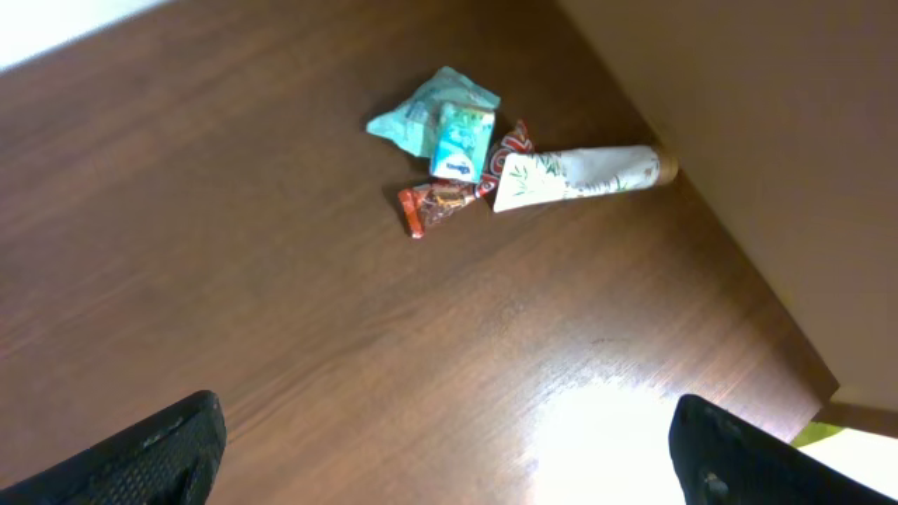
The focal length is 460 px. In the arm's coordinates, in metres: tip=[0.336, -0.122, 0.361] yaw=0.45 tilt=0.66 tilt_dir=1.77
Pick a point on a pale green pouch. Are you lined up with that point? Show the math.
Pale green pouch: at (407, 125)
Spot straight below the gripper: (375, 362)
Gap right in the picture ≈ 0.023 m
Gap up in the picture ≈ 0.240 m
Picture right, in the arm's axes = (cos(yaw), sin(yaw)) = (cos(0.45), sin(0.45)) = (0.900, 0.435)
Picture up, in the arm's axes = (-sin(yaw), cos(yaw)) = (-0.435, 0.900)
Move = gap right * picture right + gap up * picture up = 0.023 * (0.900, 0.435) + 0.240 * (-0.435, 0.900) = (-0.084, 0.226) m
Target = tip + move = (0.336, -0.122) + (-0.084, 0.226) = (0.252, 0.104) m
Distance to move = sqrt((-0.084)^2 + 0.226^2) = 0.241 m
Lined up (within 0.02 m)? 0.241 >= 0.02, so no
